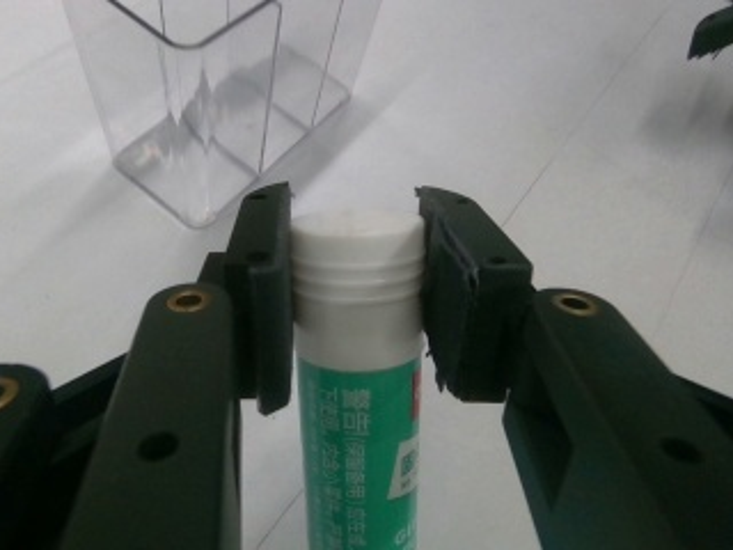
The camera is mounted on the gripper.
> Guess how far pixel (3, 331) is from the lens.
Roughly 0.182 metres
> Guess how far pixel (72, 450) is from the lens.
Roughly 0.062 metres
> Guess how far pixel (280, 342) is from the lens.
Roughly 0.085 metres
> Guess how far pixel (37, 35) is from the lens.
Roughly 0.251 metres
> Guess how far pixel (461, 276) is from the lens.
Roughly 0.088 metres
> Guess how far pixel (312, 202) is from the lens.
Roughly 0.246 metres
